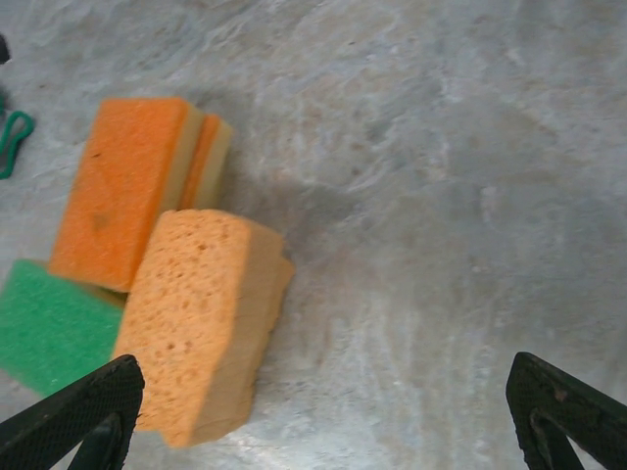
Q1. Trading the positions of the pale orange sponge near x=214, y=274 and the green-topped sponge block near x=60, y=323, which of them, the pale orange sponge or the green-topped sponge block near x=60, y=323, moves to the left?
A1. the pale orange sponge

Q2. Moving a pointer rightward across the image, is the green-topped sponge block near x=60, y=323 reached after the pale orange sponge?
A2. no

